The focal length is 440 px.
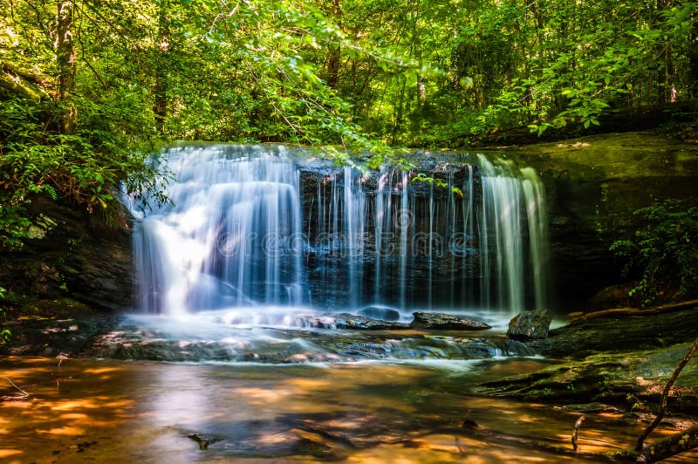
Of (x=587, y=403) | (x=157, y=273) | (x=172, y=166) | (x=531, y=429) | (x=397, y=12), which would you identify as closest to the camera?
(x=531, y=429)

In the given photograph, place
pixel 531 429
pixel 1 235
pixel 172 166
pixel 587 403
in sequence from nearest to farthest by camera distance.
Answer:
1. pixel 531 429
2. pixel 587 403
3. pixel 1 235
4. pixel 172 166

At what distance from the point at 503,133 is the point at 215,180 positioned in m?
8.23

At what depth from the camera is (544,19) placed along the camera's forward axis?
14.4 m

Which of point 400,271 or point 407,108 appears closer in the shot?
point 400,271

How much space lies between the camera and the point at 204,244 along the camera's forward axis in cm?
933

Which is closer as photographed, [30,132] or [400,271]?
[30,132]

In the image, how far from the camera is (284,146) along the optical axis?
10.7 meters

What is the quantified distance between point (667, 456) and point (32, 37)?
808 centimetres

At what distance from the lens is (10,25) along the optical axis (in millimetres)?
5750

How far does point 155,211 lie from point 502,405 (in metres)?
7.90

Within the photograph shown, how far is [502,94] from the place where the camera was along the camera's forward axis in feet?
19.2

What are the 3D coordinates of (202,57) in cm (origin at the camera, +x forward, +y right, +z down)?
(515, -170, -204)

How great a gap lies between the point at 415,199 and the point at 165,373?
6.86 metres

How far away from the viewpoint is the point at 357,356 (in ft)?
18.9

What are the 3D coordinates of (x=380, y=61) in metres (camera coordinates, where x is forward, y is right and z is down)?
(2.83, 0.20, -1.09)

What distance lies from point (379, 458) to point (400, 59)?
2416 millimetres

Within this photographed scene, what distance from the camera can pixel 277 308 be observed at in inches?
369

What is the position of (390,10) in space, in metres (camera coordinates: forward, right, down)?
(14.55, 1.36, -7.28)

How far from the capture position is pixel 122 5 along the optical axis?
206 inches

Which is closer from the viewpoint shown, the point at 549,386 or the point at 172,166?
the point at 549,386

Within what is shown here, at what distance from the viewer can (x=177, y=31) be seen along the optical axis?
520 cm

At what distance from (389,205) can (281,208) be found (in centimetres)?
244
